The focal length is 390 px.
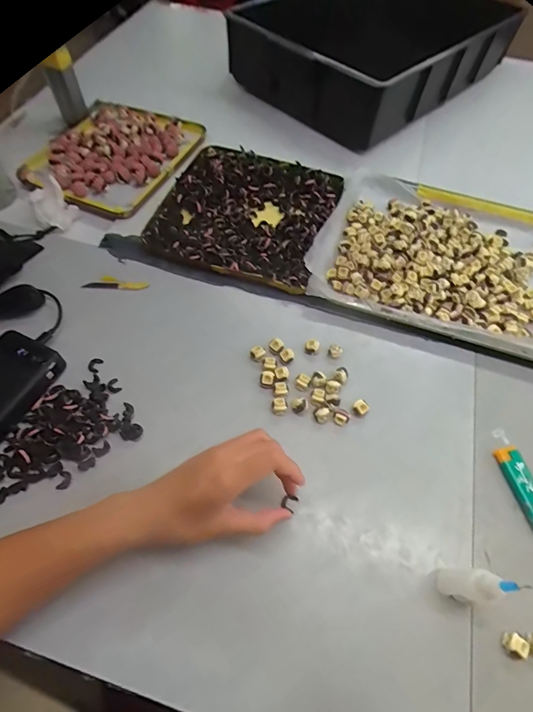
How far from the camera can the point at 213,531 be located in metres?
0.300

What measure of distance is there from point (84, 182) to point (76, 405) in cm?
35.2

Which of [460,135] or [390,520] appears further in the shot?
[460,135]

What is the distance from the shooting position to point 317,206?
548mm

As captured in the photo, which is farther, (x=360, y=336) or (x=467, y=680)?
(x=360, y=336)

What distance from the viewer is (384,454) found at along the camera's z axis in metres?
0.391

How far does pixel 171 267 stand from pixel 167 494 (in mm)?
298

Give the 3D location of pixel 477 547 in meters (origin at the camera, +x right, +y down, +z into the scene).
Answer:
(0.190, 0.172, 0.347)

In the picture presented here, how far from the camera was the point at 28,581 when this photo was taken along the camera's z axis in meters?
0.282

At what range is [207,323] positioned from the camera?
1.590ft

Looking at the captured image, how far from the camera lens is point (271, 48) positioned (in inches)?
24.17

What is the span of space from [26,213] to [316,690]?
2.195 ft

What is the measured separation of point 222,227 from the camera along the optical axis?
52.6 centimetres

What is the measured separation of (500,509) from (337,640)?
0.625 ft

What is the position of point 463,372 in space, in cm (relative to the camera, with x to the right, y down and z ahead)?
(22.6, 1.8, 44.2)

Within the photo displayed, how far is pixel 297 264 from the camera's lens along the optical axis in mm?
494

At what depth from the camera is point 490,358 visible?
45.0 centimetres

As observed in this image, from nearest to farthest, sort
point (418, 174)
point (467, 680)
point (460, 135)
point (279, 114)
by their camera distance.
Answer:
1. point (467, 680)
2. point (418, 174)
3. point (460, 135)
4. point (279, 114)

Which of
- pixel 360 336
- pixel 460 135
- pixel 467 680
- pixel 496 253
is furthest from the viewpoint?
pixel 460 135

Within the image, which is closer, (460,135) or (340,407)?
(340,407)

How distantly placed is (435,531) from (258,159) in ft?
1.725

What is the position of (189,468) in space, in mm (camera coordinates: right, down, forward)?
(-64, 92, 317)

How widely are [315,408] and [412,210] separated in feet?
1.108
